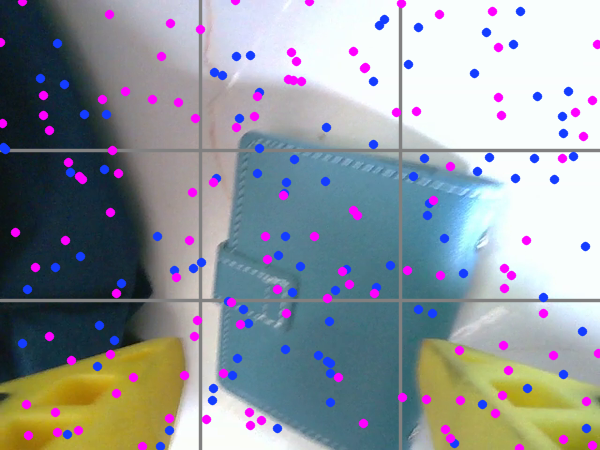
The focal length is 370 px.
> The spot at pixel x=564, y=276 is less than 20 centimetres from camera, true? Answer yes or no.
yes
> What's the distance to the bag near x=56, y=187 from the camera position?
Somewhere near 13.2 centimetres.
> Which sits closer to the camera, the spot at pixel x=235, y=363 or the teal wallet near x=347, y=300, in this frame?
The teal wallet near x=347, y=300, I think.
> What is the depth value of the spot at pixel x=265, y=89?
I'd say 12.0 centimetres.
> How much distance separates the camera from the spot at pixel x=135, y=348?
It's about 8.3 centimetres away.
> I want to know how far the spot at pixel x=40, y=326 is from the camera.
It's about 12.7 centimetres away.
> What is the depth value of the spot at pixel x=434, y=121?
Depth: 10.3 centimetres.
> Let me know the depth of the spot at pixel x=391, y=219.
I'd say 9.8 centimetres.
